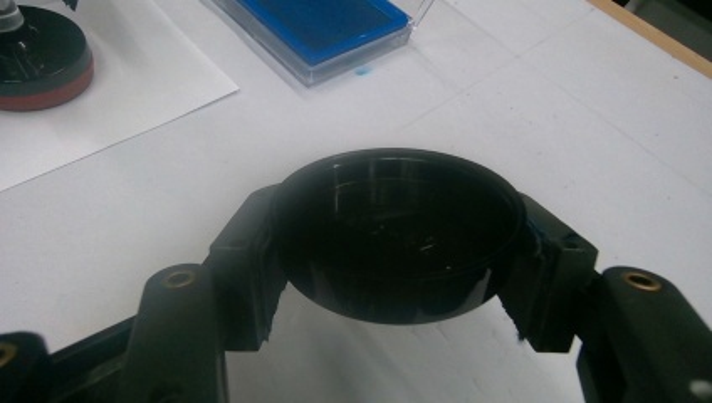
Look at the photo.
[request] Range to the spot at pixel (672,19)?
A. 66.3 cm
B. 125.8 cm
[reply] B.
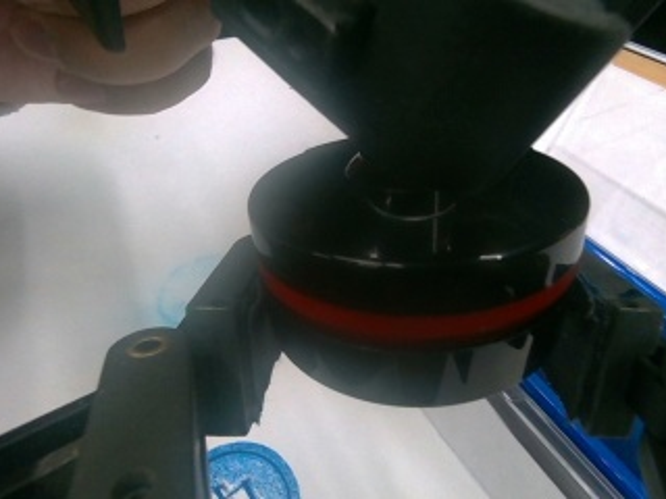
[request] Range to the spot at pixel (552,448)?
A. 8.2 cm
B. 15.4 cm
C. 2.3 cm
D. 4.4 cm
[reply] B.
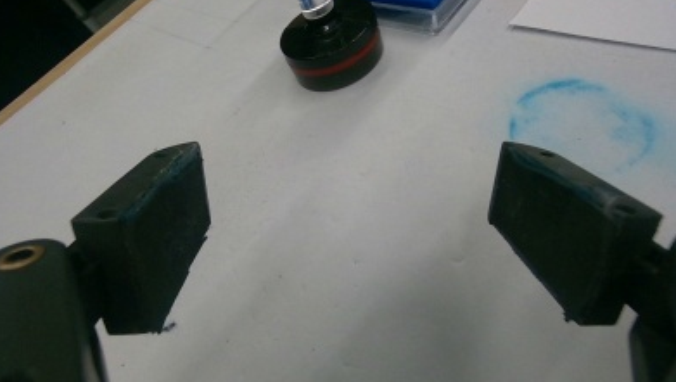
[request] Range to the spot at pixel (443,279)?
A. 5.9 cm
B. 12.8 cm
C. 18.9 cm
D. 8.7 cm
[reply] B.
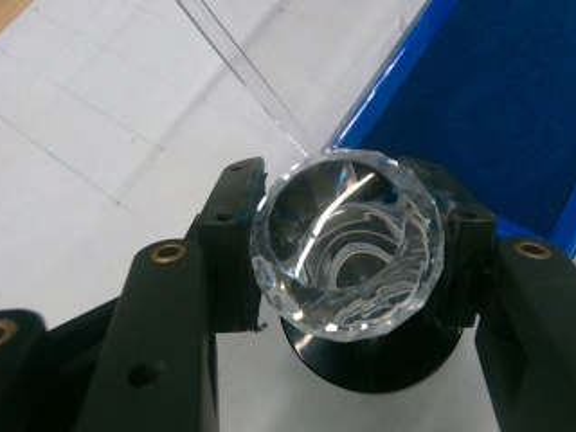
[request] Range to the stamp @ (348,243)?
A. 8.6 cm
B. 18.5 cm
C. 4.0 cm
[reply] A.
